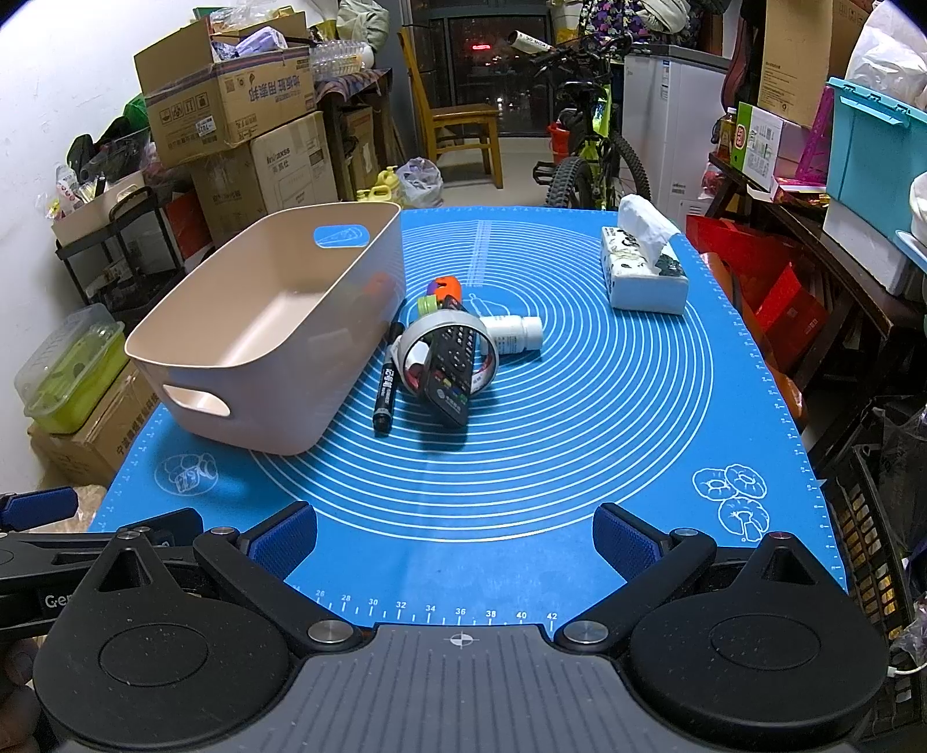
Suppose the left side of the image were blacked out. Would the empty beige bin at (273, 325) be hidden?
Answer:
yes
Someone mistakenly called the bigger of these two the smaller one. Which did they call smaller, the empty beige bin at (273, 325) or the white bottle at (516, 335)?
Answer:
the empty beige bin
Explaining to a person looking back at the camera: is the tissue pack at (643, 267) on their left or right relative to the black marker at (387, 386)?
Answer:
left
